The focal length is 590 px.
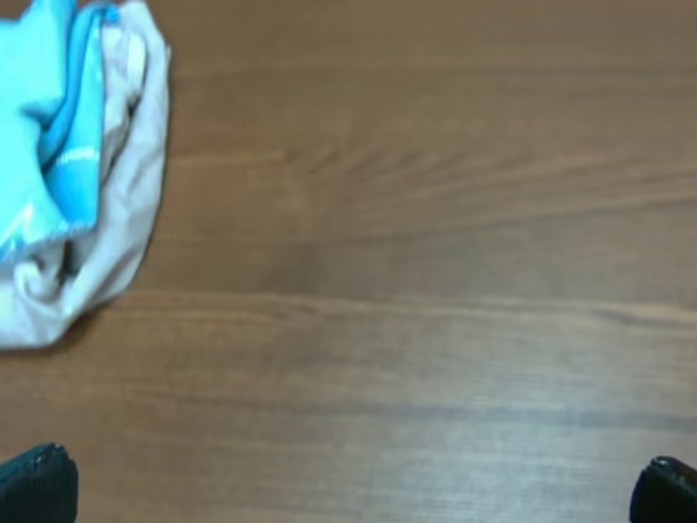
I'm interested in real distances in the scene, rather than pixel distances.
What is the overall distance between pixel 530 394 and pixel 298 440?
0.463 ft

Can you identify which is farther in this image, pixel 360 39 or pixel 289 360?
pixel 360 39

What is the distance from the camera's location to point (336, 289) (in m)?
0.39

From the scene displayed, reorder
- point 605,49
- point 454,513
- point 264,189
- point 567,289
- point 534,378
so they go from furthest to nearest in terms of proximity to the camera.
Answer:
point 605,49 → point 264,189 → point 567,289 → point 534,378 → point 454,513

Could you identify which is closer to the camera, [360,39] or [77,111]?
[77,111]

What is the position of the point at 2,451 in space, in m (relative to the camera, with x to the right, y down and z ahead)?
(-0.208, 0.115, 0.355)

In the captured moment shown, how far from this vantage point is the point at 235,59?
0.50 metres

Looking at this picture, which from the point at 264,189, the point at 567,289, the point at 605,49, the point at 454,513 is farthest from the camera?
the point at 605,49

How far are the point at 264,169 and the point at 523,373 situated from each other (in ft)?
0.77

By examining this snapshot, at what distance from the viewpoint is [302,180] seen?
43.6cm

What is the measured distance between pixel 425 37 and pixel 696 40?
0.22 meters

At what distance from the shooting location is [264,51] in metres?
0.50

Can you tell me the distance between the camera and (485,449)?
337 millimetres

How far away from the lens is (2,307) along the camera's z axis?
352mm

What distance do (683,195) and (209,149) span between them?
0.35 meters

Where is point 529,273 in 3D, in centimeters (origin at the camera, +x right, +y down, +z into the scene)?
(12.0, 0.8, 38.8)

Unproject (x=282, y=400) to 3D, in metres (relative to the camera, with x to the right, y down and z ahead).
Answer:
(-0.040, 0.085, 0.359)

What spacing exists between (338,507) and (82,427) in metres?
0.16

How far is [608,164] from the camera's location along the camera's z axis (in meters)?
0.43

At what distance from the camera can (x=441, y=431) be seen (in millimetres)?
343

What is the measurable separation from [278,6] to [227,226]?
9.12 inches

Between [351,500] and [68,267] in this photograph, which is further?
[68,267]

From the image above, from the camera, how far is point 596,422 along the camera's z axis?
1.114 ft
